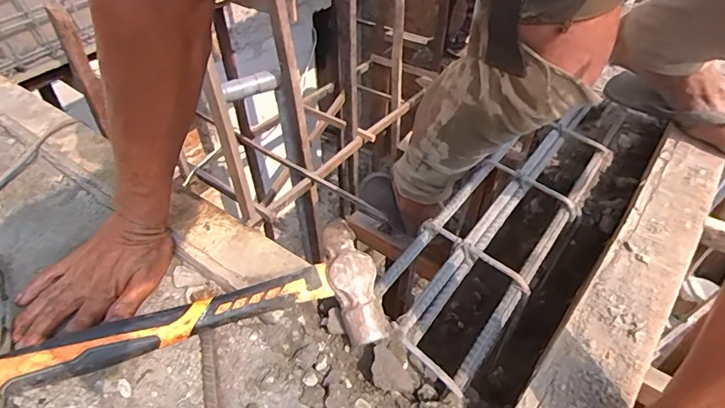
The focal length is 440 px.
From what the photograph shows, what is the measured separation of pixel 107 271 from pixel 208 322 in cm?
12.8

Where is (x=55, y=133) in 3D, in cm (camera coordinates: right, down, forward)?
(-44.8, -10.3, 61.7)

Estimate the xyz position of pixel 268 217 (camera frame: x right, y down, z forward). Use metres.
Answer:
(-0.591, 0.084, 2.733)

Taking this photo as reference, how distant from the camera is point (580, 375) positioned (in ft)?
1.206

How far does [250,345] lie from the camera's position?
39.7 cm

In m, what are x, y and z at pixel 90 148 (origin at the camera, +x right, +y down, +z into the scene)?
(-0.378, -0.077, 0.591)

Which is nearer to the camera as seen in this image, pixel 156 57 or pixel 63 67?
pixel 156 57

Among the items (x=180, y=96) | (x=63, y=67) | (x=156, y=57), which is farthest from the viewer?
(x=63, y=67)

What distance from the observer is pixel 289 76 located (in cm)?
251.2

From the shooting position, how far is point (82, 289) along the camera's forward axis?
0.417 meters

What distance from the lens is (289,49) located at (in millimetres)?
2427

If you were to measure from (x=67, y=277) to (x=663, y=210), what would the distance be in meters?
0.636

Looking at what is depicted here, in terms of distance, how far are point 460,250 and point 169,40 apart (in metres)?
0.369

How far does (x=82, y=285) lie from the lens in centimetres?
41.8

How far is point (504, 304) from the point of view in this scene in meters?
0.482

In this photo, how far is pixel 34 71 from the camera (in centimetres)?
166.9

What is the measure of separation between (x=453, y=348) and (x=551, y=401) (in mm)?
444

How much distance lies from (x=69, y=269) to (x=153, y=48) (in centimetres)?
25.9

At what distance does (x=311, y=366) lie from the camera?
38.4 centimetres

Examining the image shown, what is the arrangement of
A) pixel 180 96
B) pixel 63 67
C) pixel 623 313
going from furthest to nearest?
pixel 63 67
pixel 623 313
pixel 180 96

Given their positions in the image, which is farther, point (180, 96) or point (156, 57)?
point (180, 96)

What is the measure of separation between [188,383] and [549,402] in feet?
0.975

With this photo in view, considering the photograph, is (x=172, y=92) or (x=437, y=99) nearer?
(x=172, y=92)
